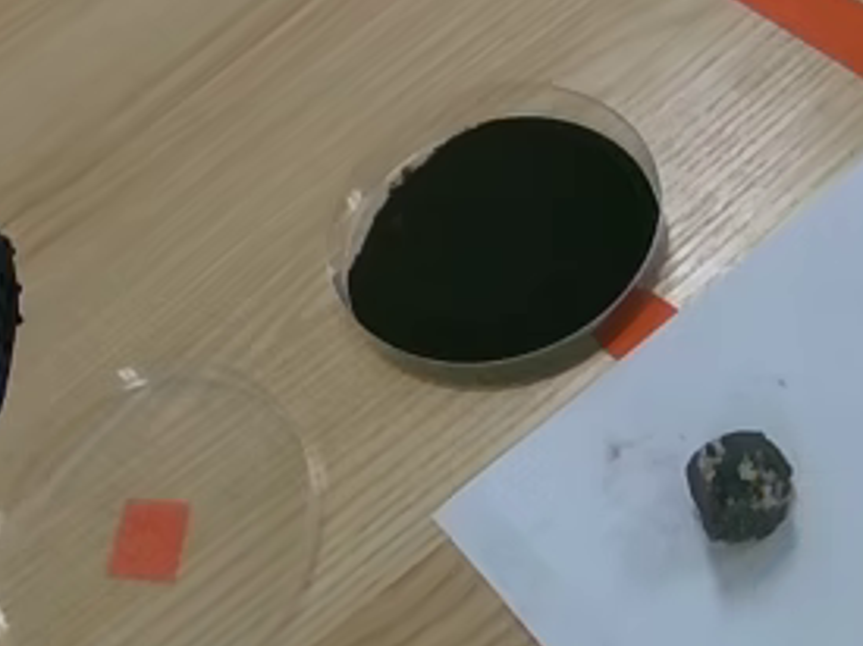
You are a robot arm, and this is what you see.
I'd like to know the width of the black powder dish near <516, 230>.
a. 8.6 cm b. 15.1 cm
a.
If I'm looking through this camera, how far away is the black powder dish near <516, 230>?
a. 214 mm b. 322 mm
b.
